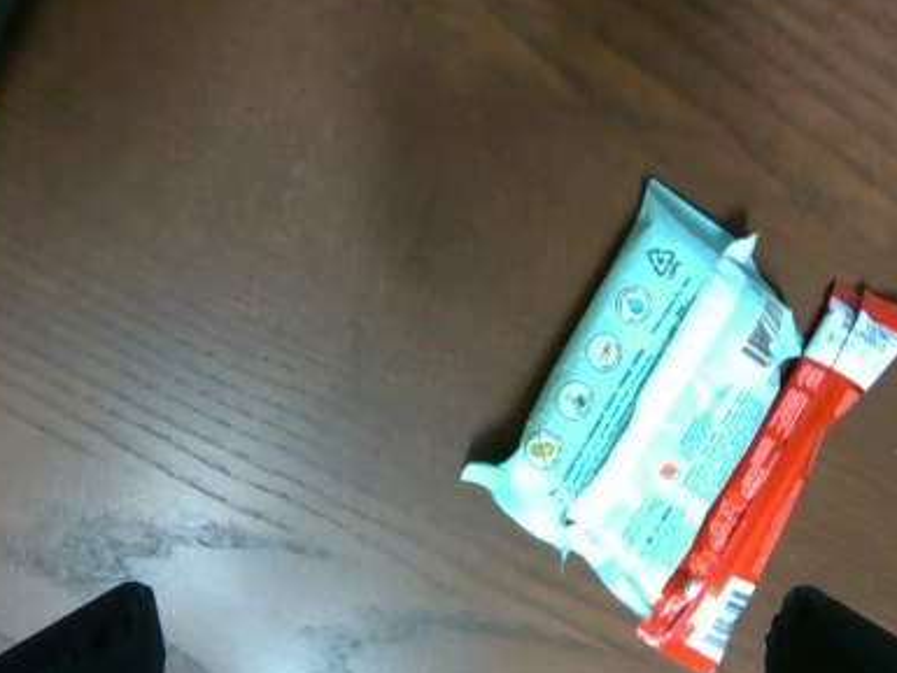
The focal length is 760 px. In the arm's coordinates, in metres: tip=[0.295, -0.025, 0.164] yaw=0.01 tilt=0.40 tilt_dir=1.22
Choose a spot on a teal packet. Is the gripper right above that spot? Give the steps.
Teal packet: pixel (641, 383)
Where the gripper would land: (384, 413)
Offset right in the picture ≈ 0.084 m
Offset up in the picture ≈ 0.013 m
Picture right, in the arm's axes = (cos(yaw), sin(yaw)) = (cos(0.01), sin(0.01)) = (1.000, 0.010)
Picture up, in the arm's axes = (-sin(yaw), cos(yaw)) = (-0.010, 1.000)
Move = offset right * picture right + offset up * picture up = 0.084 * (1.000, 0.010) + 0.013 * (-0.010, 1.000) = (0.084, 0.014) m
New position = tip + move = (0.295, -0.025) + (0.084, 0.014) = (0.379, -0.011) m
Length of the move = sqrt(0.084^2 + 0.014^2) = 0.085 m
Lined up (within 0.02 m)? 0.085 >= 0.02, so no
